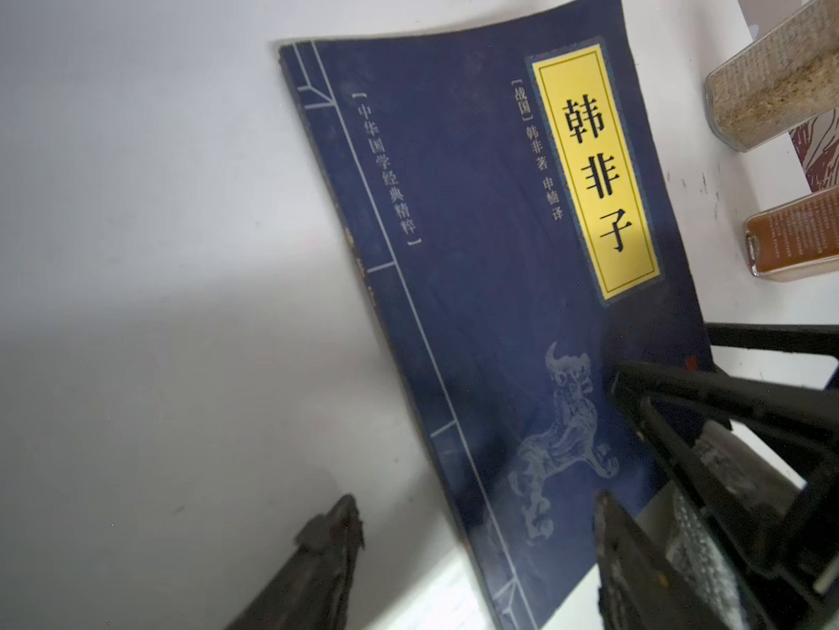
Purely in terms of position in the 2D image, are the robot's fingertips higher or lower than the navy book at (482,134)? In the 2D image, the robot's fingertips appear lower than the navy book at (482,134).
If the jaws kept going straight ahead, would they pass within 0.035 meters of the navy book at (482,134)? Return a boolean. false
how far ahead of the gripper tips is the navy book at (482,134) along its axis Roughly 3.2 inches ahead of the tips.
